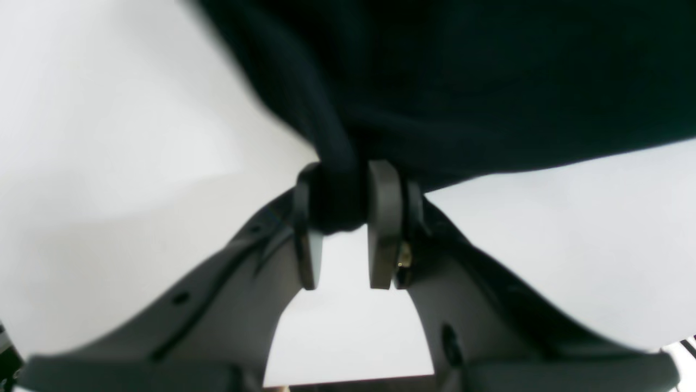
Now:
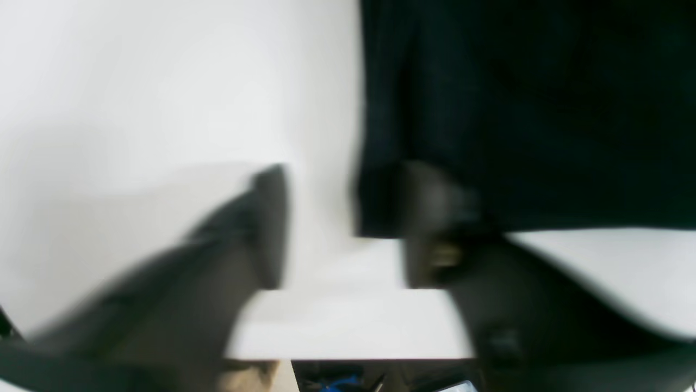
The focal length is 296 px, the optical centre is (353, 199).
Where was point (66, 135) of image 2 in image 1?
[92, 198]
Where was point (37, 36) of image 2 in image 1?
[73, 119]
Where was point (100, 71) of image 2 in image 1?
[126, 145]
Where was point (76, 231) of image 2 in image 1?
[96, 280]
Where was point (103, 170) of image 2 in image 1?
[124, 225]
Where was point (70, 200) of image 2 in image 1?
[92, 253]
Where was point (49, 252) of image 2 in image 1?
[69, 301]
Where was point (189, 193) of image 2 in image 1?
[200, 242]
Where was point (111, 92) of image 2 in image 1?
[135, 162]
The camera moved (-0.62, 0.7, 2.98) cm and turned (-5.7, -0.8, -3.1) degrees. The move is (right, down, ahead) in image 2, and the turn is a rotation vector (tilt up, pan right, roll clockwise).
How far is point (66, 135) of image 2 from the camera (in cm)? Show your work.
In image 1: (92, 198)
Lens distortion: small
With the camera's turn undone = (92, 198) rotated by (5.7, 0.8, 3.1) degrees = (99, 155)
Parallax in x = 99 − 66 = 33 px
Pixels from centre = 99 − 353 = -254 px
Depth = (focal length × move right − pixels from centre × move ahead) / parallax = (296 × (-0.62) − (-254) × 2.98) / 33 = (-183.52 − (-756.92)) / 33 = 573.4 / 33 = 17.4 cm
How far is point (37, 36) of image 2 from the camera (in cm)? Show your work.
In image 1: (73, 119)
Lens distortion: too large to triangulate
Depth by eye ≈ 14.8 cm
